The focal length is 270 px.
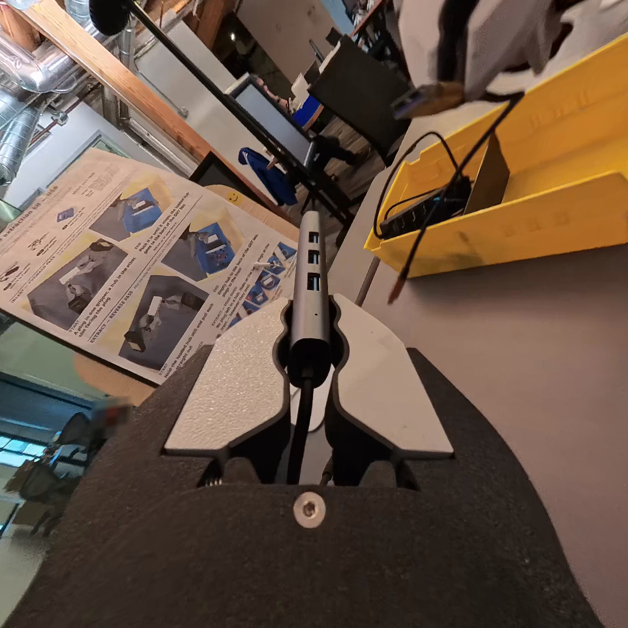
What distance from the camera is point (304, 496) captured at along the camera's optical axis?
0.051 meters

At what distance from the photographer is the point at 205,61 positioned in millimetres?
4695

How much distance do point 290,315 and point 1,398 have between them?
7248 millimetres

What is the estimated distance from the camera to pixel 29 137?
102.80 inches

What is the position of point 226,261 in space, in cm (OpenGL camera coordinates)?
(-13.2, 7.7, -41.2)

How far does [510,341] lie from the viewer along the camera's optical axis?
306 millimetres

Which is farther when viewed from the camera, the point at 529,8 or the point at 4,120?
the point at 4,120

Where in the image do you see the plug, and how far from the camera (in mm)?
(425, 97), 99 mm

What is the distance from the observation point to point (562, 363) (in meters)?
0.262

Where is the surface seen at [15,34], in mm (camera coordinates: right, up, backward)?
(-2480, 2313, -2304)

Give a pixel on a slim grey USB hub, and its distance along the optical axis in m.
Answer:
[310, 274], 0.123 m

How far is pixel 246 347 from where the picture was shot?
93mm

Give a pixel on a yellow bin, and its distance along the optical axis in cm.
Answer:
(538,217), 28.5 cm

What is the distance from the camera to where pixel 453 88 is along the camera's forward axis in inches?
4.20

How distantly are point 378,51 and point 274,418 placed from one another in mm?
5064

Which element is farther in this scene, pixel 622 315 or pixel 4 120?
pixel 4 120

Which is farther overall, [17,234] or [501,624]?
[17,234]

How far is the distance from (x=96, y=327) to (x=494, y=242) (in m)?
0.504

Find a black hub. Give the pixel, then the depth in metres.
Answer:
(425,210), 0.429 metres

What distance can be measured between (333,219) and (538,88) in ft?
8.811

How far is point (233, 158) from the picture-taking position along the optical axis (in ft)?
15.693
